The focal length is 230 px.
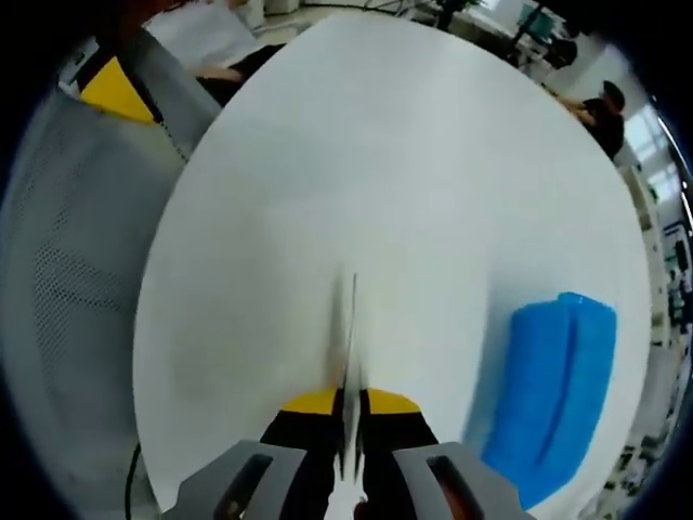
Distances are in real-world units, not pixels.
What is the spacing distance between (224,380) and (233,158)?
16.2 centimetres

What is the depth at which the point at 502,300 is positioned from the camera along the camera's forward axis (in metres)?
0.14

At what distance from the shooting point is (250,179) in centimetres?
14.4

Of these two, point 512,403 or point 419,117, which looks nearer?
point 512,403

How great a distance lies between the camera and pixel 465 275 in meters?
0.14

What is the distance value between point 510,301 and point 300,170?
0.609 feet

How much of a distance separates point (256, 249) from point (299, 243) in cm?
2.8

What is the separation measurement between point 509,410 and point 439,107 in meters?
0.28

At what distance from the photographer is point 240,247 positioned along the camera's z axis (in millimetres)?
135

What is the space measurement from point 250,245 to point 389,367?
4.54 inches

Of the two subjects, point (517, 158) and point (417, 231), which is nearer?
point (417, 231)

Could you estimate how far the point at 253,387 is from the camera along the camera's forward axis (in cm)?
12.0

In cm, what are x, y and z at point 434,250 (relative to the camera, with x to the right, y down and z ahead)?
(5.7, -1.6, 14.6)

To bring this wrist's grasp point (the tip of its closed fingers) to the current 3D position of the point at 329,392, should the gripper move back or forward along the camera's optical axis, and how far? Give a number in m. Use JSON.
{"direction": "back", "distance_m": 0.031}

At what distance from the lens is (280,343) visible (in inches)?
4.99

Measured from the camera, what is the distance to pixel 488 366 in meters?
0.13

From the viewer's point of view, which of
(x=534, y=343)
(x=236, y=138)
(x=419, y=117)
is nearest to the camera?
(x=534, y=343)

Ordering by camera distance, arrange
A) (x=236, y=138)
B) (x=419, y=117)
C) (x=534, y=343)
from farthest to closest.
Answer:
1. (x=419, y=117)
2. (x=236, y=138)
3. (x=534, y=343)

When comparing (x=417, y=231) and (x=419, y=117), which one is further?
(x=419, y=117)

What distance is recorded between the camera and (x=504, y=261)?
0.15m

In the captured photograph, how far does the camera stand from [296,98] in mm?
164

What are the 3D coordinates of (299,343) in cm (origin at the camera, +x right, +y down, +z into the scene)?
(-3.0, 4.1, 12.8)

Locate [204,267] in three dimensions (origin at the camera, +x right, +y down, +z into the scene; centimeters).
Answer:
(-9.7, -0.5, 13.0)

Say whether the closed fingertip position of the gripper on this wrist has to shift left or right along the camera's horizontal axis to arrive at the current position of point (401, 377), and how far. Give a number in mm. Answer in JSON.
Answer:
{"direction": "right", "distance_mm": 27}

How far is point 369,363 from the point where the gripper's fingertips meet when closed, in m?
0.01

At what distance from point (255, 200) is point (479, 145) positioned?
8.25 inches

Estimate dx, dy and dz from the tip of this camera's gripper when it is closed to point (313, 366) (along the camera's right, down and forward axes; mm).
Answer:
(-25, -8, 0)
